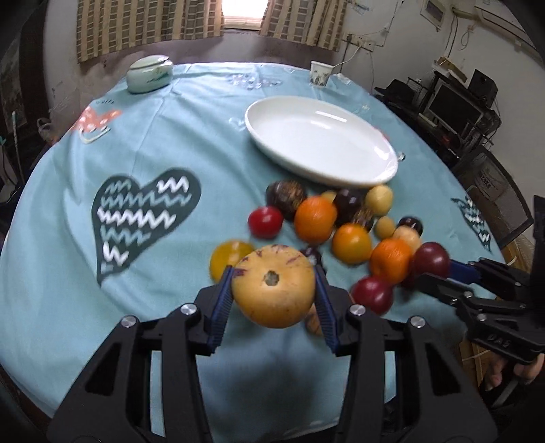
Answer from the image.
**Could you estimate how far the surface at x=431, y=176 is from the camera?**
35 centimeters, roughly.

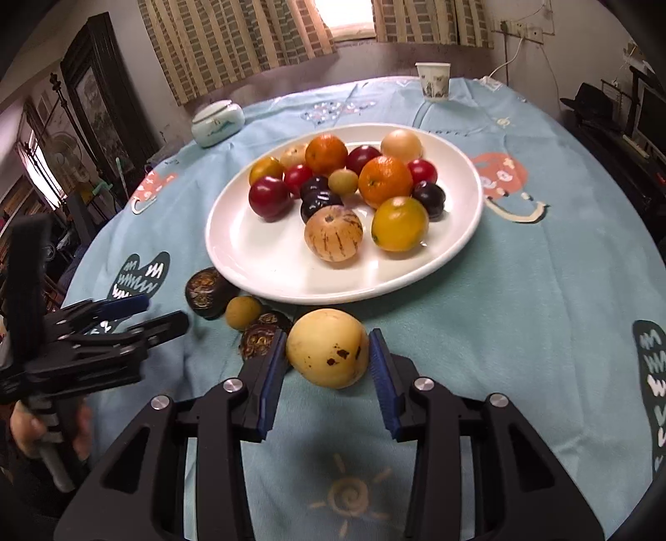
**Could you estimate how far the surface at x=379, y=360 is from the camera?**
9 centimeters, roughly.

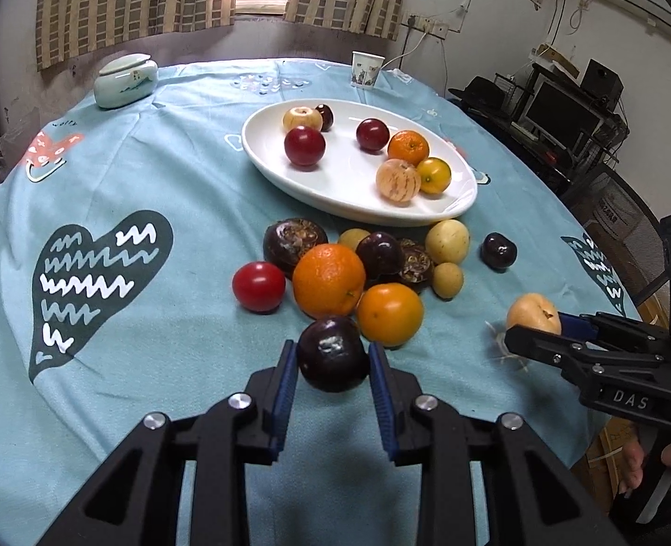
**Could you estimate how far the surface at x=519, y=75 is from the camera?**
104 centimeters, roughly.

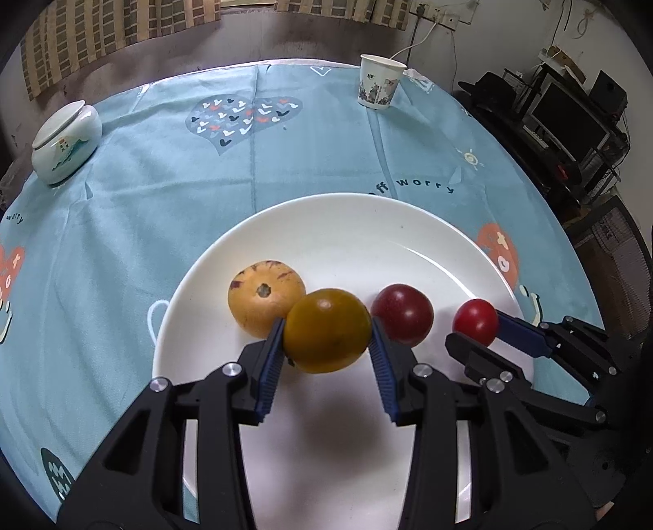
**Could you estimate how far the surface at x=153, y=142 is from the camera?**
24 centimeters, roughly.

